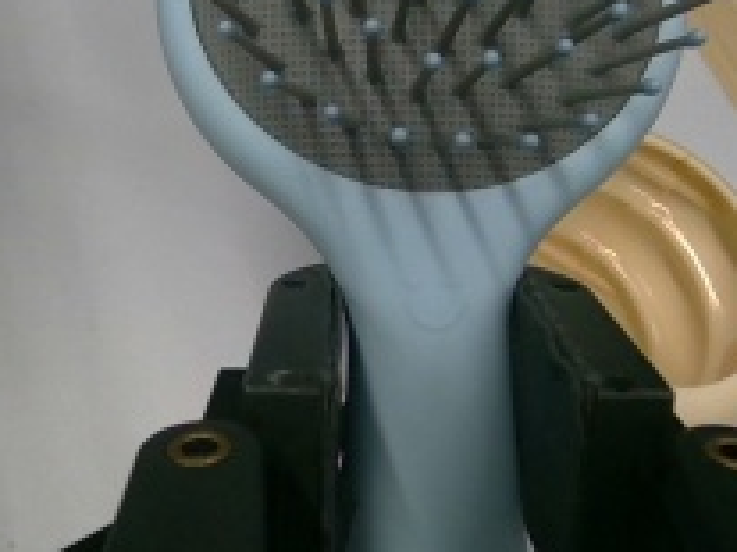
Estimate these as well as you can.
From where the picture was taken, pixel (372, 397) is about 9 cm away.
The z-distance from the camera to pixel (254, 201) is 31 cm.
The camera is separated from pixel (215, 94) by 10 cm.
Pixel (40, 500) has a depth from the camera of 24 cm.
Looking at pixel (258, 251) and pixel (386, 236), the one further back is pixel (258, 251).
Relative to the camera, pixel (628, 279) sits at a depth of 26 cm.
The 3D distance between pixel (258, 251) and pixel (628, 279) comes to 13 cm.
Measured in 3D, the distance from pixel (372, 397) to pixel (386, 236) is 2 cm.
